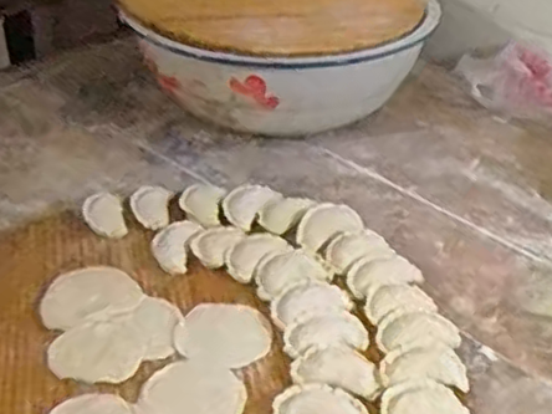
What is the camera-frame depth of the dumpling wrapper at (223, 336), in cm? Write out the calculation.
Edges: (173, 336), (272, 336)
Physical size across the view ≈ 8.0 cm
Size in the image = 272 − 173 = 99 px
Focal length ≈ 800 px
Distance = focal length × physical size ÷ size in the image = 800 × 8.0 ÷ 99 = 64.6 cm
